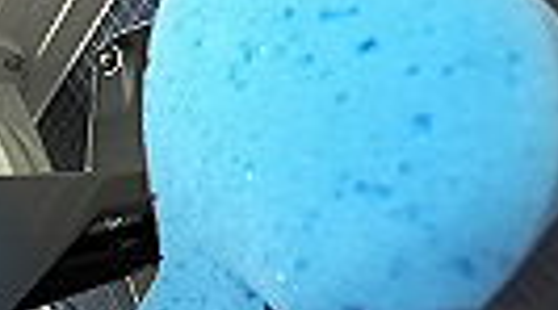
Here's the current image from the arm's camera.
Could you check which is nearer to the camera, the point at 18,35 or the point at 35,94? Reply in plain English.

Between the point at 35,94 and the point at 18,35, the nearer to the camera turns out to be the point at 18,35.

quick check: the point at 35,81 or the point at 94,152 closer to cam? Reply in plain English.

For the point at 35,81 versus the point at 94,152, closer to the camera is the point at 94,152.

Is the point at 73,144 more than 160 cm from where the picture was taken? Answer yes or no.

No.

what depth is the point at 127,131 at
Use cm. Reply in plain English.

Seen from the camera, the point at 127,131 lies at a depth of 59.5 cm.

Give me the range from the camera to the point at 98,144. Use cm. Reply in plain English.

By my estimate, the point at 98,144 is 62.3 cm from the camera.

